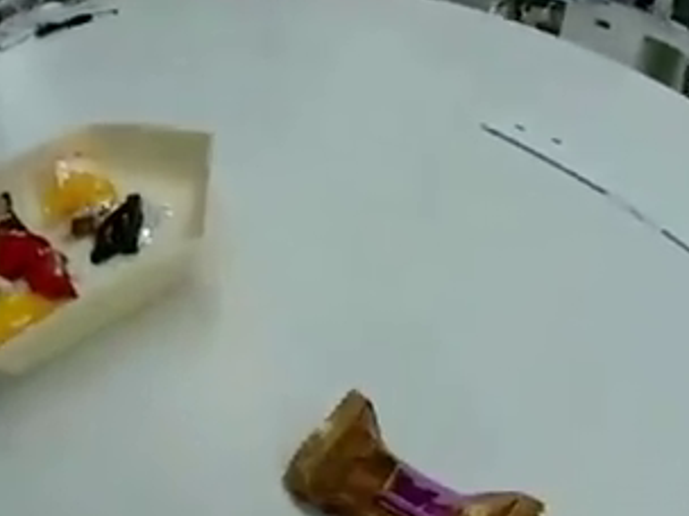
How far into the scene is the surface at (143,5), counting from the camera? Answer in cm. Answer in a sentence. Along the camera's viewing axis, the surface at (143,5) is 101.2 centimetres out.
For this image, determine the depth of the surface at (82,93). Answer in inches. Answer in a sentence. Measured from the camera, the surface at (82,93) is 19.1 inches away.
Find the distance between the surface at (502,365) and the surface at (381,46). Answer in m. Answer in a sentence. Measured point to point, the surface at (502,365) and the surface at (381,46) are 0.523 metres apart.
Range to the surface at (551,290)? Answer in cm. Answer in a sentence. The z-distance from the camera to the surface at (551,290) is 24.4 centimetres.
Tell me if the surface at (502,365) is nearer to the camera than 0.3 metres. yes
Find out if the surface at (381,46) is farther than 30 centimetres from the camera yes
